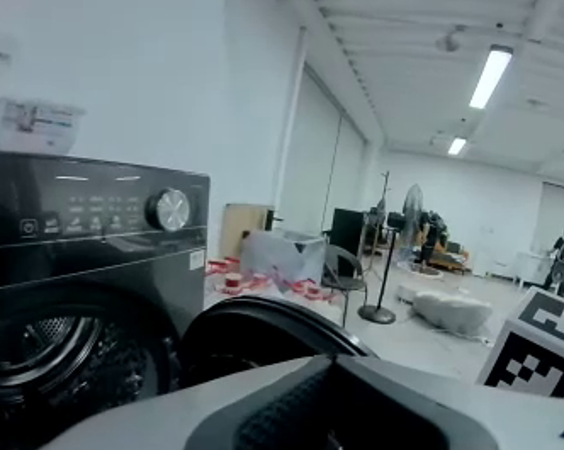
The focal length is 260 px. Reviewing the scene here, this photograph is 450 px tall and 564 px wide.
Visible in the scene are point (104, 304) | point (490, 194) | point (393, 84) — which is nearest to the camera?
point (104, 304)

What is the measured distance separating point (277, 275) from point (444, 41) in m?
2.142

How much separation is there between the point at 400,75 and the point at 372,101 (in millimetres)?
1018

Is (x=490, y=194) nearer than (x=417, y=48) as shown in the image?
No

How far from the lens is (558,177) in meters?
3.405

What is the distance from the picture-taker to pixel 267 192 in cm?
219.4

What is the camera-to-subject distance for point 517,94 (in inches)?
80.88

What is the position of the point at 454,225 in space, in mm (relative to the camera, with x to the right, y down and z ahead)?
(3469, -10, 4445)

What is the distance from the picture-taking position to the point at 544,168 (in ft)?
11.086

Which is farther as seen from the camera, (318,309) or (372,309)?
(372,309)

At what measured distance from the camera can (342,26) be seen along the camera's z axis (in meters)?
2.133

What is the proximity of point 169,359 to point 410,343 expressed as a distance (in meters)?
2.116

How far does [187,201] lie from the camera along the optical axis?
16.41 inches

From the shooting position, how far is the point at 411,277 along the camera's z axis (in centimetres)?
323.5

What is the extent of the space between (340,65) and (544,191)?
4919 mm

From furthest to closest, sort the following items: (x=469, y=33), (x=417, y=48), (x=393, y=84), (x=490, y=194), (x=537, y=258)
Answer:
1. (x=490, y=194)
2. (x=537, y=258)
3. (x=393, y=84)
4. (x=417, y=48)
5. (x=469, y=33)

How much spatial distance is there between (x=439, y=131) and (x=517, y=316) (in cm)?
512.3

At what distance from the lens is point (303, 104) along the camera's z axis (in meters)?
2.672

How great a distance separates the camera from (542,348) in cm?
10.2

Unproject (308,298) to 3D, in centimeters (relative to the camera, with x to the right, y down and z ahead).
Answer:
(11.7, 33.8, 114.7)

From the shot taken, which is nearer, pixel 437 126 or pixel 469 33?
pixel 469 33

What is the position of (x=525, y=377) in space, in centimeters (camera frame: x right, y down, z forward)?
(15.7, 10.4, 10.7)

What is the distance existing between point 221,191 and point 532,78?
10.690ft
